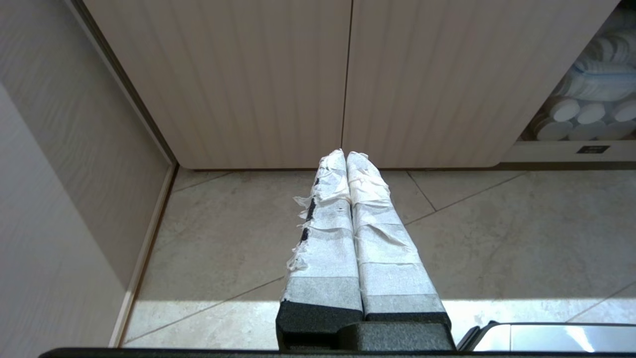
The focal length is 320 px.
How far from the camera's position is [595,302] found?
0.721 meters

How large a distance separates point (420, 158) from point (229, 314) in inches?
23.44

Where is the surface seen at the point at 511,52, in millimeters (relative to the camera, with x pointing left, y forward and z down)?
(-347, 583, -241)

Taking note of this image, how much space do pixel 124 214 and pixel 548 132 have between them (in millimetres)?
1062

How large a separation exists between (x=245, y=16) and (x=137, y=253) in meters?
0.578

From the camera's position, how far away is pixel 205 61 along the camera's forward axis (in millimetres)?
592

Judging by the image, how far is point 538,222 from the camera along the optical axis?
2.743ft

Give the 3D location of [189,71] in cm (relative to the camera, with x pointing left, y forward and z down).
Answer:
(24.8, 61.0, -21.6)

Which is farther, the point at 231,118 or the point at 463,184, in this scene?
the point at 463,184

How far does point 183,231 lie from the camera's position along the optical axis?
821 millimetres

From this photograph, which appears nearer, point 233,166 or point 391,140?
point 391,140

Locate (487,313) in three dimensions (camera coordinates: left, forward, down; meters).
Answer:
(-0.369, 0.709, 0.283)

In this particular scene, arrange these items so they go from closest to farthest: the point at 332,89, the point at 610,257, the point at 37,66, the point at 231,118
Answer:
1. the point at 37,66
2. the point at 332,89
3. the point at 231,118
4. the point at 610,257

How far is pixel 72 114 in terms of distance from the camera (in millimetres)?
546

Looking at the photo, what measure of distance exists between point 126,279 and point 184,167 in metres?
0.308

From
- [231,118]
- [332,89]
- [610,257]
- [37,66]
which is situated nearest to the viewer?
[37,66]

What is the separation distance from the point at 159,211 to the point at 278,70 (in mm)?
491

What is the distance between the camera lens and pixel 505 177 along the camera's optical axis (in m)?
0.918

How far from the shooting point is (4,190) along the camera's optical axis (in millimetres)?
432

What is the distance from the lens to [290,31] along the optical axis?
54.2cm

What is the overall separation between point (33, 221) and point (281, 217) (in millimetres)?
496

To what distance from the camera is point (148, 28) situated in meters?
0.539

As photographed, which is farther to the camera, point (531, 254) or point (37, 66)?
point (531, 254)
